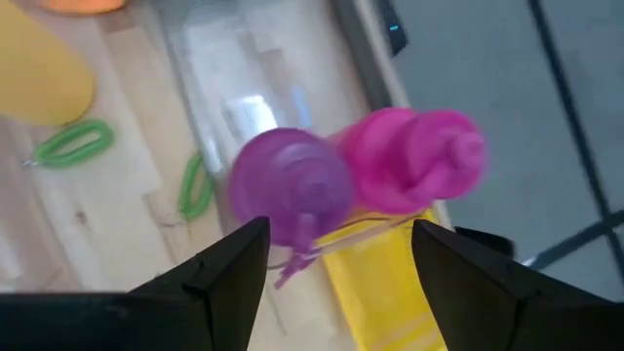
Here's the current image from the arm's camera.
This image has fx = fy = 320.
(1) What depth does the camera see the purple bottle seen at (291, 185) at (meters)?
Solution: 0.16 meters
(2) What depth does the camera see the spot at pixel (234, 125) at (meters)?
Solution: 0.32 meters
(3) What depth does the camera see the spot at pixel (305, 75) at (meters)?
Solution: 0.33 meters
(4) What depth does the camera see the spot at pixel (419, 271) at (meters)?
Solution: 0.10 meters
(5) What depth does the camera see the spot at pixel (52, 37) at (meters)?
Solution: 0.22 meters
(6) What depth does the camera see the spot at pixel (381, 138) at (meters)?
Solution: 0.20 meters
